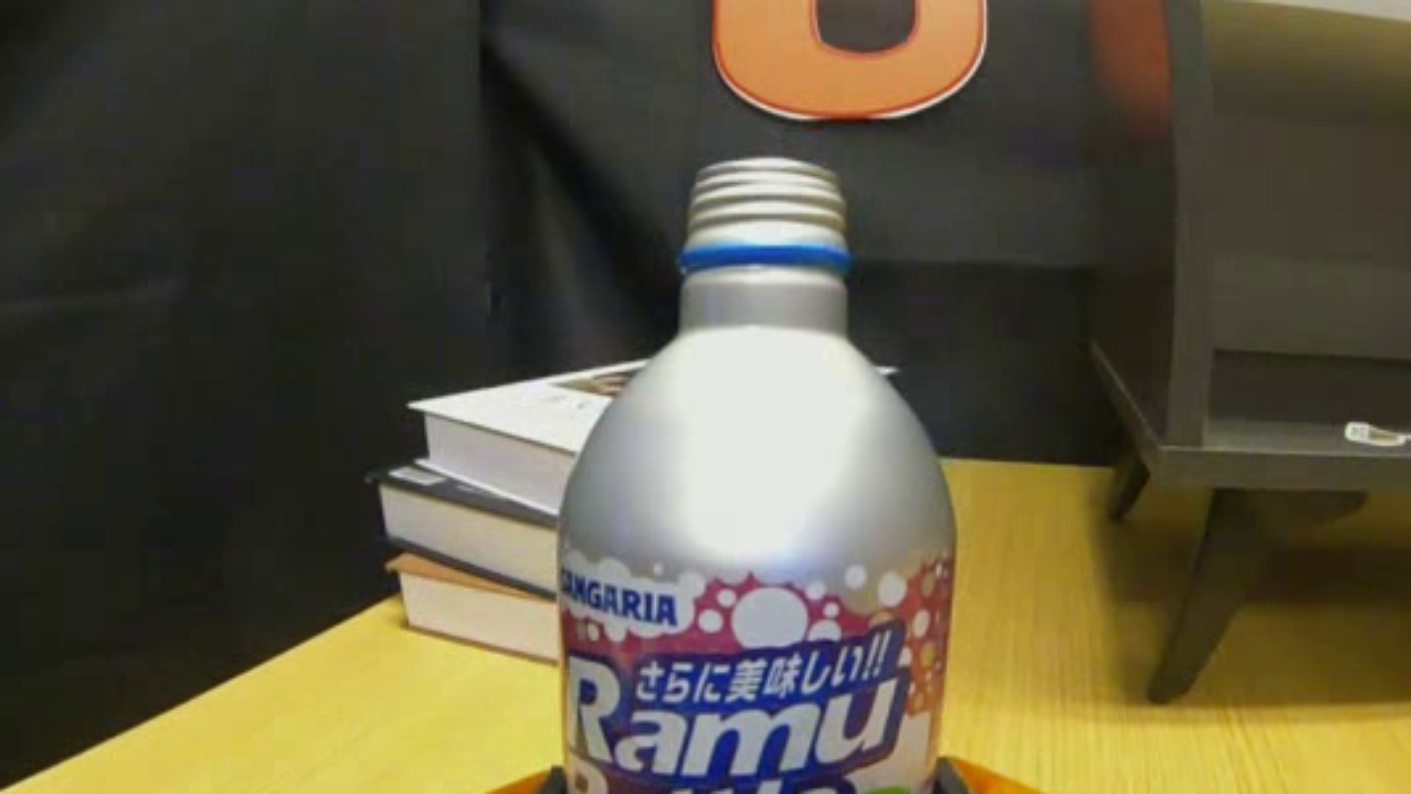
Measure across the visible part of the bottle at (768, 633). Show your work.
True span ≈ 5.3 cm
Endpoints: (563, 633), (948, 633)
Span in the image = 948 − 563 = 385 px
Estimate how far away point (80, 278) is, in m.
0.516
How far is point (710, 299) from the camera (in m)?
0.119
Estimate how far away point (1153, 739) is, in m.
0.302
